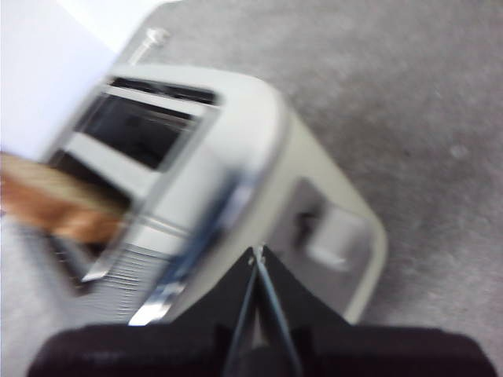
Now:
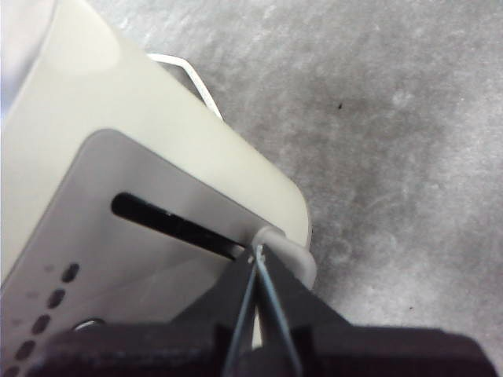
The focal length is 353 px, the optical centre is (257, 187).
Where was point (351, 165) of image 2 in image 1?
[417, 200]
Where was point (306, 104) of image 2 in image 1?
[378, 150]
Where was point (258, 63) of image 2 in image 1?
[335, 114]
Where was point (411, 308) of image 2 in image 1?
[465, 309]
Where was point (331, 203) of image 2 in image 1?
[400, 228]
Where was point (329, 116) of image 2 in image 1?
[398, 161]
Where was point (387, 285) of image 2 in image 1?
[446, 292]
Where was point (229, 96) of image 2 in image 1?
hidden
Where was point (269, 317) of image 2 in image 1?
on the gripper
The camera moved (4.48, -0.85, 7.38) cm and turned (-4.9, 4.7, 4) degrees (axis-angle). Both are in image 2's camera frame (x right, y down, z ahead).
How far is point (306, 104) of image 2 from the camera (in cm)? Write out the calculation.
In image 1: (378, 150)
Lens distortion: small
Corrected for the turn = (378, 150) rotated by (4.9, -4.7, -4) degrees = (344, 113)
Shift in x = 344 - 306 = 38 px
Pixels from centre = 344 - 257 = 87 px
Depth = (focal length * move right - pixels from centre * move ahead) / shift = (353 * 4.48 - 87 * 7.38) / 38 = (1581.44 - 642.06) / 38 = 939.38 / 38 = 24.7 cm
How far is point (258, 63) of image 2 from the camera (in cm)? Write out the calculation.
In image 1: (335, 114)
Lens distortion: small
Corrected for the turn = (335, 114) rotated by (4.9, -4.7, -4) degrees = (300, 79)
Shift in x = 300 - 258 = 42 px
Pixels from centre = 300 - 257 = 43 px
Depth = (focal length * move right - pixels from centre * move ahead) / shift = (353 * 4.48 - 43 * 7.38) / 42 = (1581.44 - 317.34) / 42 = 1264.1 / 42 = 30.1 cm
